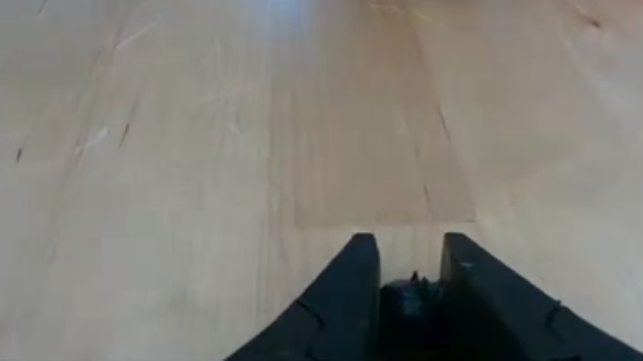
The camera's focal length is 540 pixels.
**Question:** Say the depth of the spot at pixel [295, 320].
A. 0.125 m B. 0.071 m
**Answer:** B

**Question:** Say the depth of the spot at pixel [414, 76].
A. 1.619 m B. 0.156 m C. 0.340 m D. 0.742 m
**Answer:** B

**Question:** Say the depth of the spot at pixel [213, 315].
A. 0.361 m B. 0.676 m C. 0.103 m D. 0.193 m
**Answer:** C

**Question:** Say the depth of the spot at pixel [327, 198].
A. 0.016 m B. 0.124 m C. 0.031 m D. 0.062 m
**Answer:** B

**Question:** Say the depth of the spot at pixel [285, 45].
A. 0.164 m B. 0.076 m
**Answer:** A

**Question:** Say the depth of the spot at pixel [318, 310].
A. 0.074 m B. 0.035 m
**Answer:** A

